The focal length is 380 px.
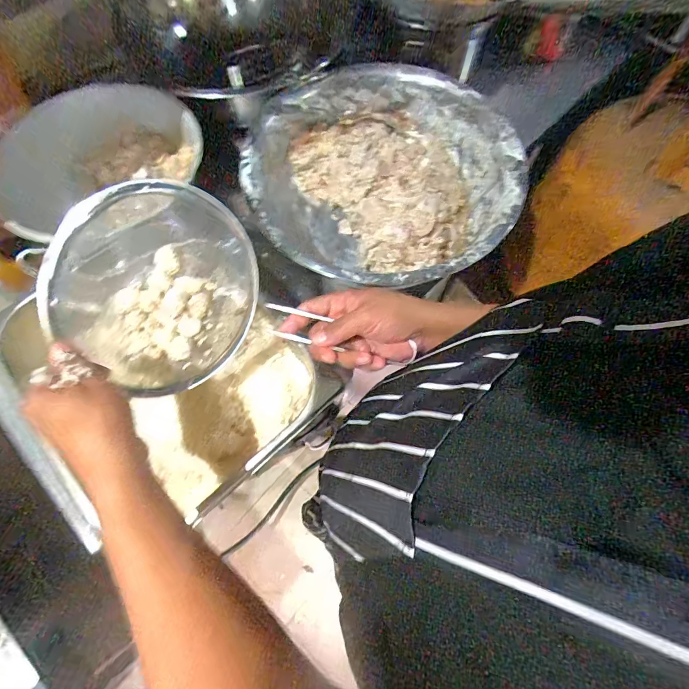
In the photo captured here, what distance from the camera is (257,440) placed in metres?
0.40

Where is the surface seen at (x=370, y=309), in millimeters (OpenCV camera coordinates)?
(23, -31, 337)

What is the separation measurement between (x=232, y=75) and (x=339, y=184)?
0.19 metres

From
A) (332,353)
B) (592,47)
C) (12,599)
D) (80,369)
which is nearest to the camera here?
(80,369)

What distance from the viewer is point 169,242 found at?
0.40 meters

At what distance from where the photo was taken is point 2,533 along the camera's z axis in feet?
1.58

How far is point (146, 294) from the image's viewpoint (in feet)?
1.34

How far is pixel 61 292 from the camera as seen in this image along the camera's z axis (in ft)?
1.26

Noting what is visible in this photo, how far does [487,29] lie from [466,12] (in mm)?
44

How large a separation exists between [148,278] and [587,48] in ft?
2.10

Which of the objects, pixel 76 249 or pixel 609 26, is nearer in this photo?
pixel 76 249

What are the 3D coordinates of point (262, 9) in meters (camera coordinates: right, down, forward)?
(-0.135, -0.551, 0.618)

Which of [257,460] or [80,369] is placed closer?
[80,369]

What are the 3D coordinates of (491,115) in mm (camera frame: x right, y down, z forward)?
(194, -302, 495)

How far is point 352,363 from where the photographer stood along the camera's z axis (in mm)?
344

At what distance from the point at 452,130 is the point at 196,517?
23.06 inches

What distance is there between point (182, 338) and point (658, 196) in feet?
2.14

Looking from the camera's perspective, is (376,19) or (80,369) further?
(376,19)

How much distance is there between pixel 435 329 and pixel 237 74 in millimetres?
427

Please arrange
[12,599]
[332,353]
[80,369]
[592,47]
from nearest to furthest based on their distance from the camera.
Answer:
[80,369] < [332,353] < [12,599] < [592,47]

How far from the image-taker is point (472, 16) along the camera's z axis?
0.50 meters

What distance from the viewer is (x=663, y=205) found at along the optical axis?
1.741 ft

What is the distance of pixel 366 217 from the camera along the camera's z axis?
0.54 meters
